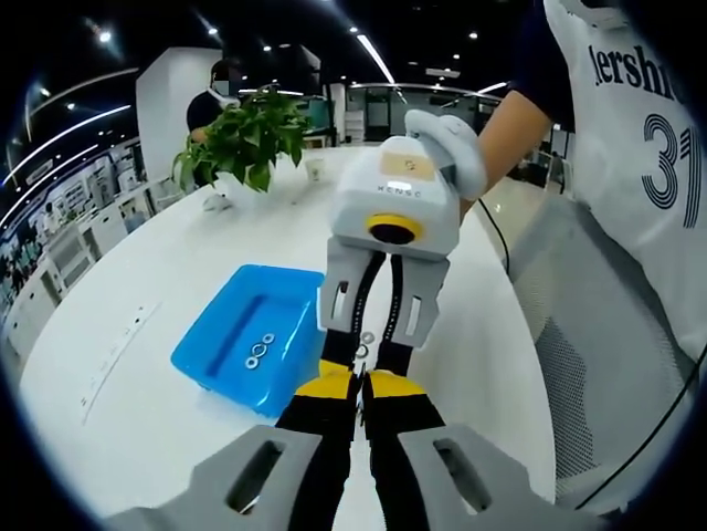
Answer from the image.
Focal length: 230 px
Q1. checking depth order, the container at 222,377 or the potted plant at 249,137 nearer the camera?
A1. The closer one is the container.

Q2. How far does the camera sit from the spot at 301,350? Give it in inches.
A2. It's roughly 8.6 inches from the lens.

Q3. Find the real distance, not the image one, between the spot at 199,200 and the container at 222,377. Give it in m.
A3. They're about 0.841 metres apart.

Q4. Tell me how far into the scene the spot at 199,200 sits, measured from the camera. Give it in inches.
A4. The depth is 30.0 inches.

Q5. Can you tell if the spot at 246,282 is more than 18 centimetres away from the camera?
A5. Yes.

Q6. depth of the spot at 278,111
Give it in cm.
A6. Somewhere near 47.6 centimetres.

